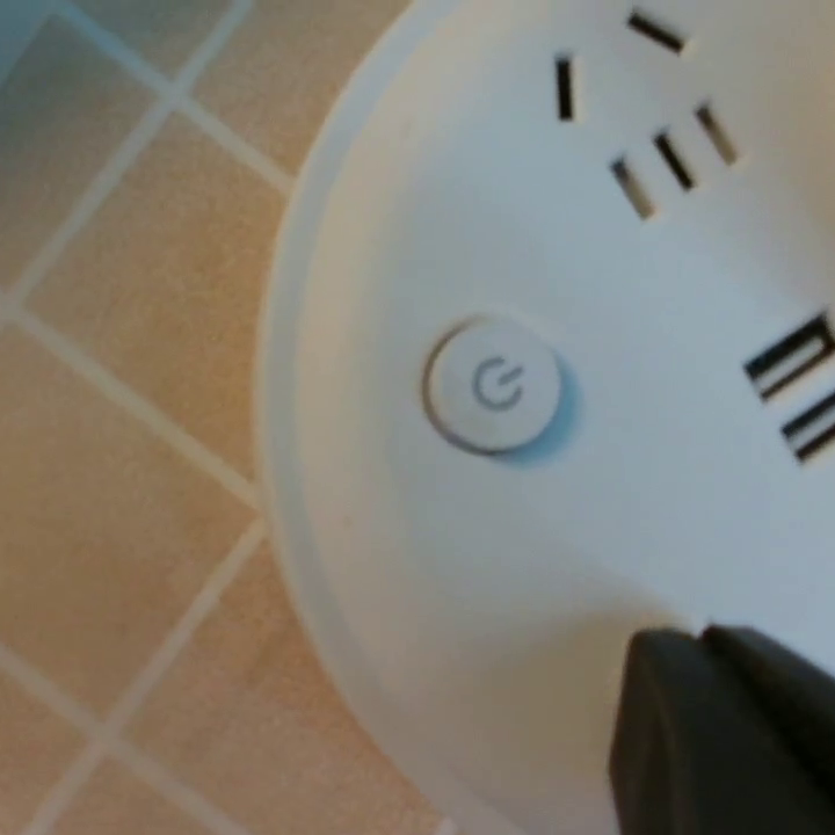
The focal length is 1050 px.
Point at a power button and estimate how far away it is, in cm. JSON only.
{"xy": [491, 369], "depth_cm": 11.5}
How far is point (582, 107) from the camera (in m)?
0.12
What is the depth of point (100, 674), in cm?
14.1
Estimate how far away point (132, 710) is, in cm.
14.1
